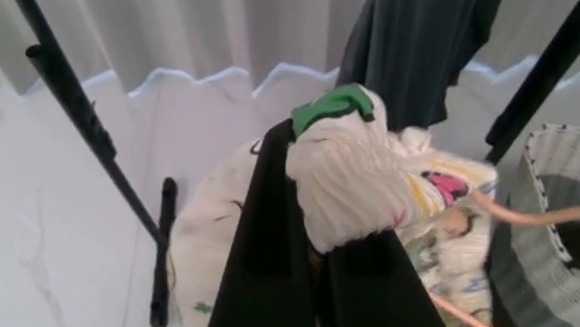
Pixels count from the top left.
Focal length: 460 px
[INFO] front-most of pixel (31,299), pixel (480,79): pixel (31,299)
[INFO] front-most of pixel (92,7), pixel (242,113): pixel (92,7)
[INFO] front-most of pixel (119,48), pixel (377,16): pixel (377,16)
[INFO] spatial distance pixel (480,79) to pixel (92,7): 1.22 meters
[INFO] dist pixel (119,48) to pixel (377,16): 1.16 meters
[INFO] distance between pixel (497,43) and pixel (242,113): 0.82 meters
